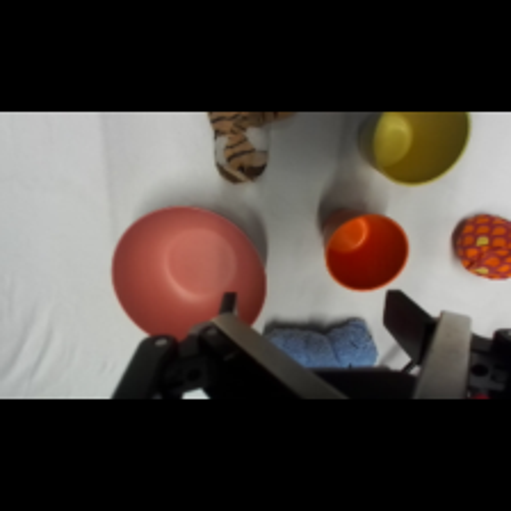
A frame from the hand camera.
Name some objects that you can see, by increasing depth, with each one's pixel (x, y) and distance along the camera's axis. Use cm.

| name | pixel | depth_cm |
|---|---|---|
| tiger plush toy | [240, 138] | 25.9 |
| orange patterned ball | [484, 240] | 29.0 |
| yellow cup | [407, 147] | 29.5 |
| orange cup | [363, 252] | 32.5 |
| blue cloth | [350, 345] | 33.9 |
| pink bowl | [174, 268] | 35.6 |

